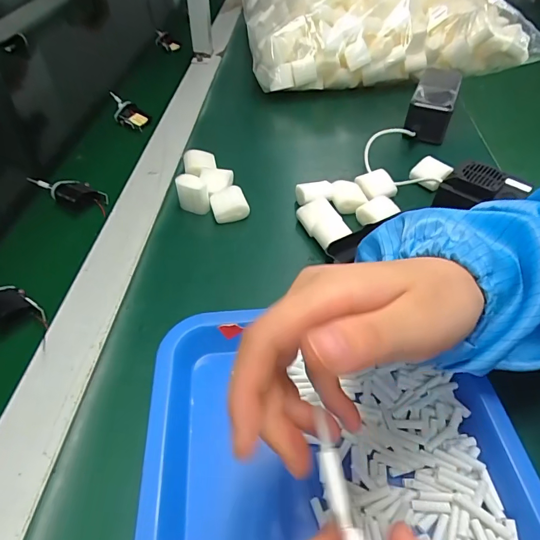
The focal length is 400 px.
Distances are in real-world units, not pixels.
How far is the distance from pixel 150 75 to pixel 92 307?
1.226m

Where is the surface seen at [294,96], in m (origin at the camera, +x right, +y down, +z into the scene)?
(0.038, -0.274, 0.638)

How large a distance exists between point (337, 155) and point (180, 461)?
46.2 cm

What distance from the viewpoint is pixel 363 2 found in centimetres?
59.0

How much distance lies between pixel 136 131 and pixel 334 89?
1.038ft

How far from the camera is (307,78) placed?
2.005 feet

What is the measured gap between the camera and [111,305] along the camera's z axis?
346mm

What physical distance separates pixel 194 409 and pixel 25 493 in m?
0.111

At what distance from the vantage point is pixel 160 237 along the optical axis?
1.354 ft

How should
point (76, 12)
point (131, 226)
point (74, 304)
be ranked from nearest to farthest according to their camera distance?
point (74, 304)
point (131, 226)
point (76, 12)

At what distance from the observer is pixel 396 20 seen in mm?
603

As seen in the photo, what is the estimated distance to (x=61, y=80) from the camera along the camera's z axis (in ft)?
4.896

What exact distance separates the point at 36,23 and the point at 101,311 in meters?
1.310

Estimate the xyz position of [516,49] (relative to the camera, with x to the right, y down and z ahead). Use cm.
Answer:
(38.3, -34.2, 62.7)

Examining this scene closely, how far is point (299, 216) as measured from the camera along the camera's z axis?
0.421 meters

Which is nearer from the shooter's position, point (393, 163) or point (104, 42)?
point (393, 163)

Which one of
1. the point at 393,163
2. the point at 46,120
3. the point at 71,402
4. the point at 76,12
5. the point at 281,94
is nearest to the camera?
the point at 71,402

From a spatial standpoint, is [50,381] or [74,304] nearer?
[50,381]

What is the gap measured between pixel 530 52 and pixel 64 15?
1.192m

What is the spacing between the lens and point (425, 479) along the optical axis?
0.245 m

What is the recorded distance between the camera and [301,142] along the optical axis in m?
0.568

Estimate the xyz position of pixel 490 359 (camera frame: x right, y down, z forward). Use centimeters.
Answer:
(10.9, 4.4, 19.9)

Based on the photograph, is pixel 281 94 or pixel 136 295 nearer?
pixel 136 295
